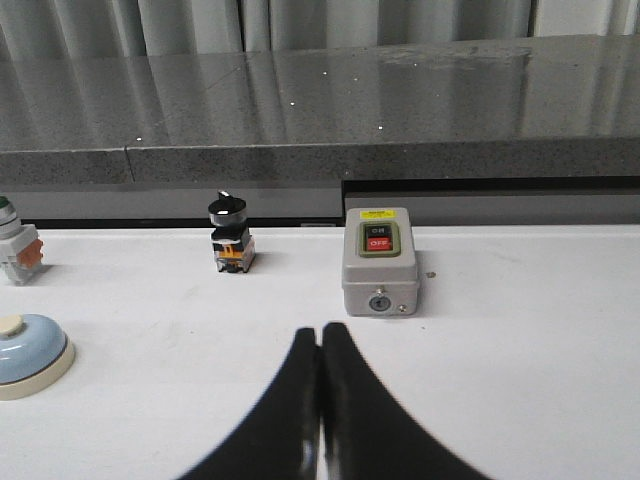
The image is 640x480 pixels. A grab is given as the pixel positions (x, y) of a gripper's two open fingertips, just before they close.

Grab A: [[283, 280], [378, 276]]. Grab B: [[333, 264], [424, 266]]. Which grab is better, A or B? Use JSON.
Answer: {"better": "B", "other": "finger_hits_object"}

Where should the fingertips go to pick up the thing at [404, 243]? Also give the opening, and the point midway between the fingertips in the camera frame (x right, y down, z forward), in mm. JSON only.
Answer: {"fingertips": [[332, 263], [425, 262]], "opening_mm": 79, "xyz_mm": [53, 30, 421]}

